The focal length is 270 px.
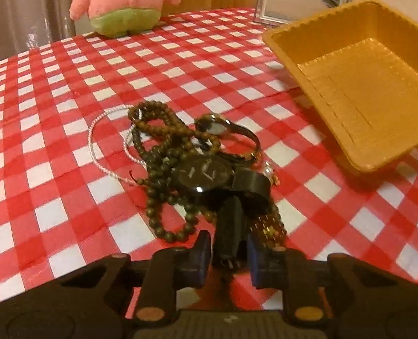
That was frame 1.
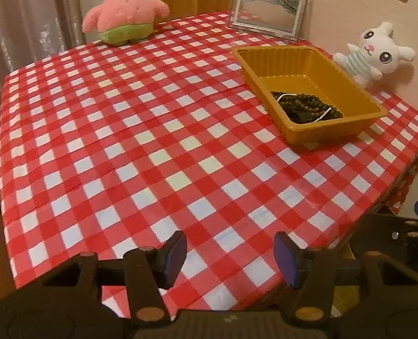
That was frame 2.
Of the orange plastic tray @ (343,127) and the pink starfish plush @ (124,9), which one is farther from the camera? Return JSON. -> {"value": "pink starfish plush"}
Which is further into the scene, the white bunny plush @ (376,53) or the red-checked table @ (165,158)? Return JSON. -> {"value": "white bunny plush"}
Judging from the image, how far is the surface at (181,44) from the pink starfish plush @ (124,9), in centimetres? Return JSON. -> {"value_cm": 18.7}
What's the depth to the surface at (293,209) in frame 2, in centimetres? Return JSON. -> {"value_cm": 34.2}
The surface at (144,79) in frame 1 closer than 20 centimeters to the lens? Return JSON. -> {"value": false}
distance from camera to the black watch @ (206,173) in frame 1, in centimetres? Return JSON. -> {"value_cm": 19.7}
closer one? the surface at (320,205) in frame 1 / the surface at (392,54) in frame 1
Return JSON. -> {"value": "surface at (320,205) in frame 1"}
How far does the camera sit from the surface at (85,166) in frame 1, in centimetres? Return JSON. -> {"value_cm": 23.9}
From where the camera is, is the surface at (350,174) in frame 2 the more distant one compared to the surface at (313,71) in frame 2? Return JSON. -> {"value": false}
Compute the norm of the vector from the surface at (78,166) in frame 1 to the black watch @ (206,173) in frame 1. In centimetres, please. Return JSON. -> {"value_cm": 13.0}
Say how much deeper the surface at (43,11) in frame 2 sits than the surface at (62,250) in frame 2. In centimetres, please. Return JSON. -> {"value_cm": 81.8}
